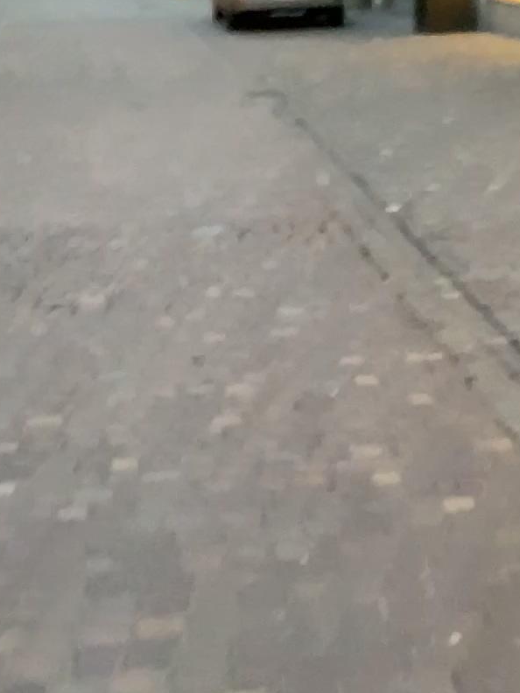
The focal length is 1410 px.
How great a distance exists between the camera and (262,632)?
8.75 feet

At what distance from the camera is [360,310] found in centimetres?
495

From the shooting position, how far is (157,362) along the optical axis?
441cm

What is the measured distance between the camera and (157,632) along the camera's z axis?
2.69 meters

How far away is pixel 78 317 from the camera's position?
498 cm

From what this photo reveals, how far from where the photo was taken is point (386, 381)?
414 centimetres

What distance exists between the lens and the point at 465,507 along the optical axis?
10.5ft

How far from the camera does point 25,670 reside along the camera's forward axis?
2.57 metres
